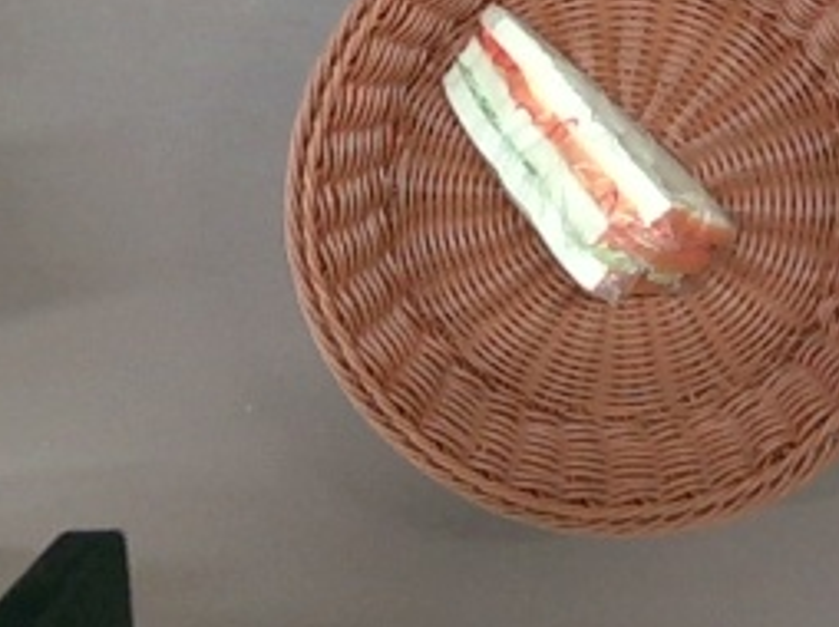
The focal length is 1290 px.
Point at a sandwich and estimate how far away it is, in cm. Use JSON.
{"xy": [579, 160], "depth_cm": 51.0}
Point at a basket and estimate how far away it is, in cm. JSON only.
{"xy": [834, 325], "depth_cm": 59.3}
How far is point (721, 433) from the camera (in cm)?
59.5
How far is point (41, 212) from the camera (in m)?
0.624
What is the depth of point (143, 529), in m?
0.633
